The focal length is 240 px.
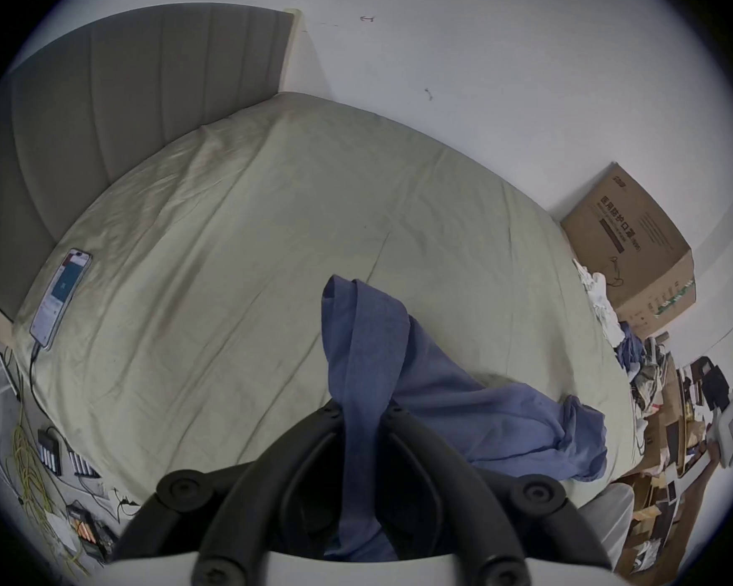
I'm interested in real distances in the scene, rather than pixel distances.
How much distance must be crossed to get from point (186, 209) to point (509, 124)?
1.127 metres

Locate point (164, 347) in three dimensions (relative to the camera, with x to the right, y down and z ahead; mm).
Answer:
(-205, 55, 181)

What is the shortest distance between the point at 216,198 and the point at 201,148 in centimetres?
20.9

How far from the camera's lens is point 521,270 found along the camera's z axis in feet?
1.576

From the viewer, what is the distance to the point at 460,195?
56.7 centimetres

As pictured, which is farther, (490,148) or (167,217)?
(490,148)

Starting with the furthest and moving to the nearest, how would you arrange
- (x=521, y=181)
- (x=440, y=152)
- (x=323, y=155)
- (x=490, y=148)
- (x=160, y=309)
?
(x=521, y=181), (x=490, y=148), (x=440, y=152), (x=323, y=155), (x=160, y=309)

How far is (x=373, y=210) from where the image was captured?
0.398m

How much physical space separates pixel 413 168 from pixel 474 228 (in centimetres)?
22.5

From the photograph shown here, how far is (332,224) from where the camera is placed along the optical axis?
346mm

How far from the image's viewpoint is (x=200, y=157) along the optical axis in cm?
34.5

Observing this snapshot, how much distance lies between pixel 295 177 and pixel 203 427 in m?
0.399

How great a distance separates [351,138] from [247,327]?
57.3cm

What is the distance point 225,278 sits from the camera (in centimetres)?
24.5

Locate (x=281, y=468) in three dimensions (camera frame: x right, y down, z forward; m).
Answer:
(-0.025, 0.051, 0.054)

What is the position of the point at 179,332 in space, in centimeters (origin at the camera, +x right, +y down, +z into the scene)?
(-19.4, 4.0, 19.5)

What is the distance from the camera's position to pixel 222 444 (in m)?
0.159

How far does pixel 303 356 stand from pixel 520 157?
116.3 centimetres

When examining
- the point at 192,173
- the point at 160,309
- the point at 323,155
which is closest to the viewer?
the point at 160,309

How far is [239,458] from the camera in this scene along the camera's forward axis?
0.517 feet

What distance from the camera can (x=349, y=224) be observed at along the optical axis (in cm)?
35.9

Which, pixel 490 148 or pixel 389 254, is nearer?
pixel 389 254

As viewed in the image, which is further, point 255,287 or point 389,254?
point 389,254
